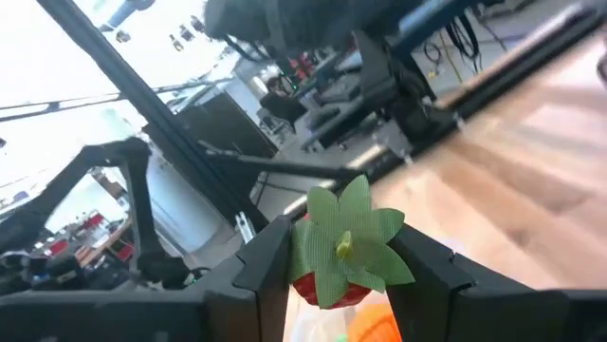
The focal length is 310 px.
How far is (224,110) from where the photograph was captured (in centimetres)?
451.1

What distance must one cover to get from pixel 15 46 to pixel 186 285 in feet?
11.306

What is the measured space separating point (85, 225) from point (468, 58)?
4194 millimetres

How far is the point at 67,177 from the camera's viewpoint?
598 mm

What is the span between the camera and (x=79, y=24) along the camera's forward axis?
0.494 m

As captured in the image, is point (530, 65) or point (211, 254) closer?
point (530, 65)

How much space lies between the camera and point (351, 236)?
0.282ft

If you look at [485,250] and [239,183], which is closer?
[485,250]

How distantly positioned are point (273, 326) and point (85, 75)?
4142 mm

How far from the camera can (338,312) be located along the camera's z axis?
37.0 cm

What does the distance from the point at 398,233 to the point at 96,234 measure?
4411mm

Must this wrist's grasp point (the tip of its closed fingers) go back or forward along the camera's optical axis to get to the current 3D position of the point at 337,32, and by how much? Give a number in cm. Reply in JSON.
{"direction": "forward", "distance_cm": 19.8}

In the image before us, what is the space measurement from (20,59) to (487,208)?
387.5 centimetres

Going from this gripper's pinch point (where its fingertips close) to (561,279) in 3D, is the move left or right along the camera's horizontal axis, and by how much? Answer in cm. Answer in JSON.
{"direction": "right", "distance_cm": 18.9}

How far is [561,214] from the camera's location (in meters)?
0.281

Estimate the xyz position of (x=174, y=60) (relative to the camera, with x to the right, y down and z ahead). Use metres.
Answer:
(-1.861, -1.622, 4.392)

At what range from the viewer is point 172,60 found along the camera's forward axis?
4381 mm

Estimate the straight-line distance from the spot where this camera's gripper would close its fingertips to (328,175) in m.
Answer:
0.469

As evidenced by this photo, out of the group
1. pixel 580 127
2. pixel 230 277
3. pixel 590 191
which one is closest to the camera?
pixel 230 277

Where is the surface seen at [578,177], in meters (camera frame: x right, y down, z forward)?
(0.270, 0.004, 0.300)

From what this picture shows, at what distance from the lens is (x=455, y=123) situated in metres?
0.531

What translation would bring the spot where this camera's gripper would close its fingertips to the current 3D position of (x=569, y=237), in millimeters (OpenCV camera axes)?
(214, 36, 149)

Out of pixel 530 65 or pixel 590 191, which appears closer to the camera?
pixel 590 191

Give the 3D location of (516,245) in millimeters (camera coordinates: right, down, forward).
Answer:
(198, 67, 285)

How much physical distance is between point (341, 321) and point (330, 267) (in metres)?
0.305

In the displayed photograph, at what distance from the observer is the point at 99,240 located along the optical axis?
11.881 feet

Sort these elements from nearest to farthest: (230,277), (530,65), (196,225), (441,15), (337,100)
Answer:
(230,277) → (530,65) → (441,15) → (337,100) → (196,225)
